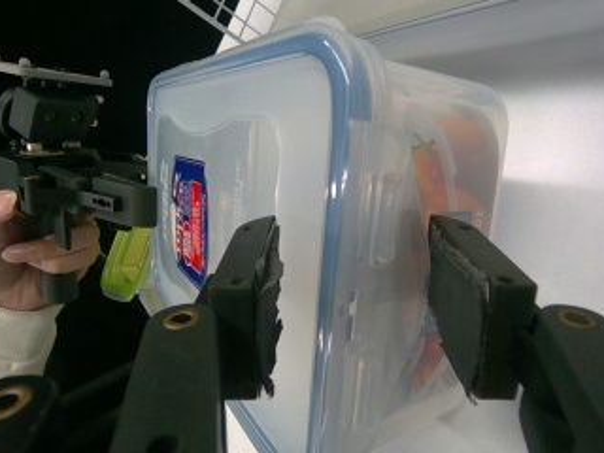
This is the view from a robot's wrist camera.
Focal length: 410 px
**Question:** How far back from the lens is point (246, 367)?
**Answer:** Approximately 7.3 cm.

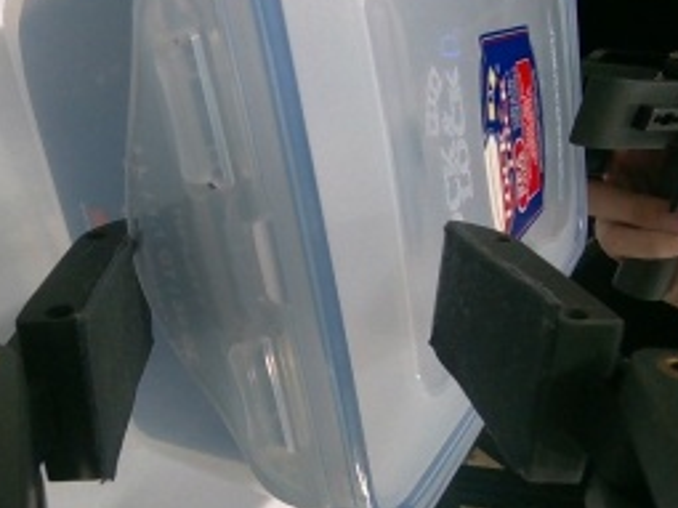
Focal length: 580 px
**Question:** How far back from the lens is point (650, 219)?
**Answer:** Approximately 28.2 cm.

